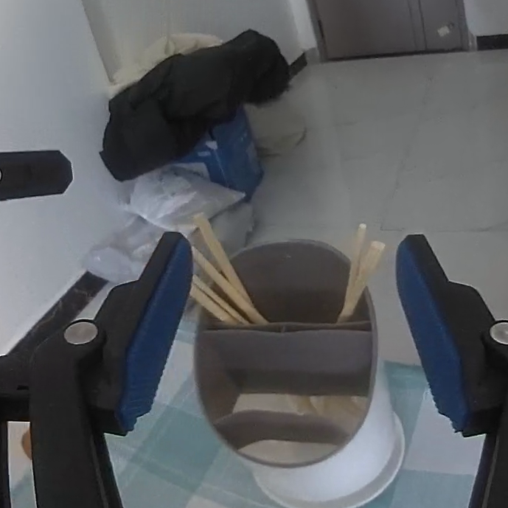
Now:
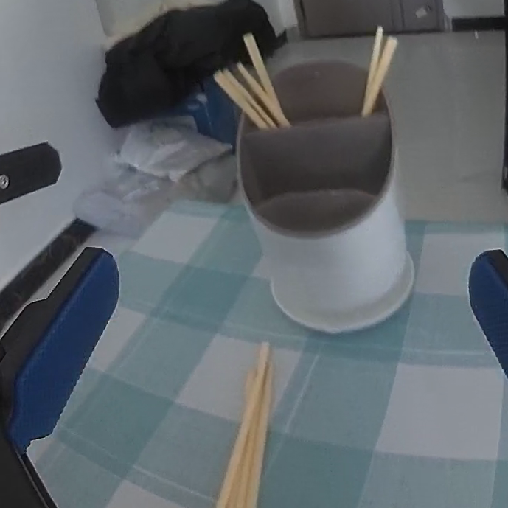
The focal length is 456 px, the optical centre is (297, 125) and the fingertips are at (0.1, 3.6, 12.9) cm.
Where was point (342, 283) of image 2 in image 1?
[318, 484]
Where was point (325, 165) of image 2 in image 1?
[299, 366]
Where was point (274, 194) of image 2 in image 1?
[243, 391]
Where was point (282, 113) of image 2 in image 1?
[249, 302]
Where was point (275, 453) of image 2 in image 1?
out of view
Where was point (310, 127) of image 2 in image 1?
[277, 327]
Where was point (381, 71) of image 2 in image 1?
[365, 266]
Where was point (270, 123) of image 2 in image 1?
[235, 315]
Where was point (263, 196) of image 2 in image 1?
[228, 394]
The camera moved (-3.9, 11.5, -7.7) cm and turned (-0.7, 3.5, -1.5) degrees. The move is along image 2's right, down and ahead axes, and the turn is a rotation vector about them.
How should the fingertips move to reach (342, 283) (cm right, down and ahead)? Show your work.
Same point in image 1: (318, 484)
Lens distortion: too large to triangulate
Depth by eye ≈ 29.4 cm
Right of the camera ≈ 3.1 cm
Down from the camera ≈ 10.7 cm
Offset = (right, down, depth) - fingertips = (3.1, 10.7, 29.4) - (0.1, 3.6, 12.9) = (3.0, 7.1, 16.5) cm
Between the fingers? no
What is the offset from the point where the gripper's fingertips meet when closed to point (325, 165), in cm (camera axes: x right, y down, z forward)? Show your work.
Same point in image 1: (299, 366)
Lens distortion: too large to triangulate
Depth by eye ≈ 32.9 cm
Right of the camera = (x - centre x) · depth / focal length = (325 - 297) · 32.9 / 456 = 2.0 cm
Down from the camera = (y - centre y) · depth / focal length = (165 - 125) · 32.9 / 456 = 2.9 cm
Offset = (right, down, depth) - fingertips = (2.0, 2.9, 32.9) - (0.1, 3.6, 12.9) = (1.9, -0.7, 20.0) cm
Between the fingers? no
